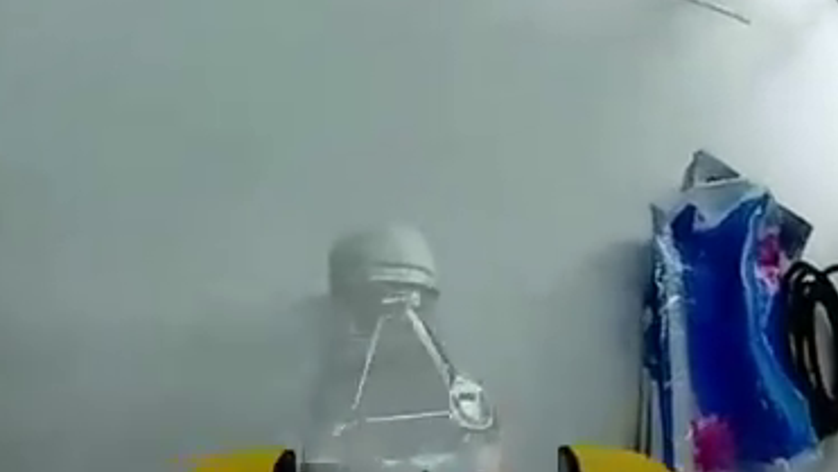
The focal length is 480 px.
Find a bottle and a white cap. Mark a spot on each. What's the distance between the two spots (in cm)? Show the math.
Bottle: at (400, 455), depth ≈ 10.0 cm
White cap: at (385, 256), depth ≈ 13.3 cm
Gap across the image ≈ 4.5 cm
Depth gap = 13.3 - 10.0 = 3.3 cm
Distance = √(gap across the image² + depth gap²) = √(4.5² + 3.3²) = 5.6 cm
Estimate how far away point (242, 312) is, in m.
0.160
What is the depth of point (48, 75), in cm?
17.6
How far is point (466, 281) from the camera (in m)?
0.187
